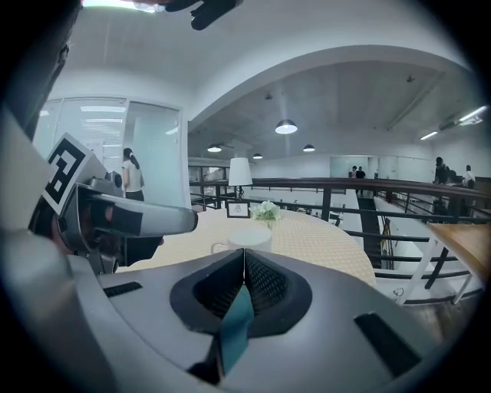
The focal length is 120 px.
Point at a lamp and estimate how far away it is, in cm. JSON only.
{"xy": [239, 176], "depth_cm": 69.8}
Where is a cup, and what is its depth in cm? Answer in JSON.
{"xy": [256, 238], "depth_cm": 18.1}
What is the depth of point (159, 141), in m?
1.59
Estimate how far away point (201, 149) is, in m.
4.47
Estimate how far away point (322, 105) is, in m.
2.46
